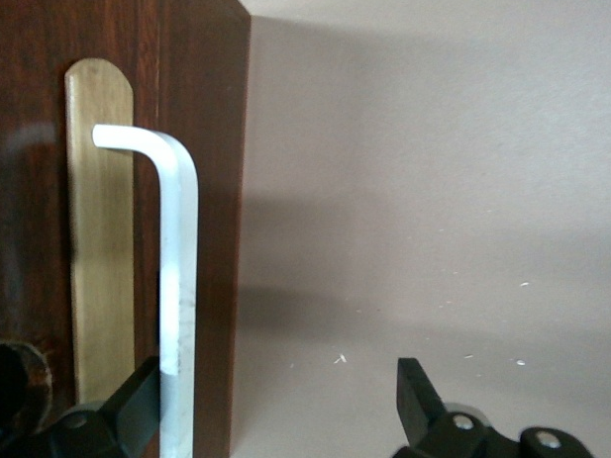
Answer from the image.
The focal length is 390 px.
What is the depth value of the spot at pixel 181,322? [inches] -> 5.3 in.
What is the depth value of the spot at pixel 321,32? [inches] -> 9.9 in.
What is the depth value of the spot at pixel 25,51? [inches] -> 4.5 in.
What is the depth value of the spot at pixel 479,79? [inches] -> 9.3 in.
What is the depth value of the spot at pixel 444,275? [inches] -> 10.1 in.
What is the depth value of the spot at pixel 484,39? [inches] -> 9.1 in.
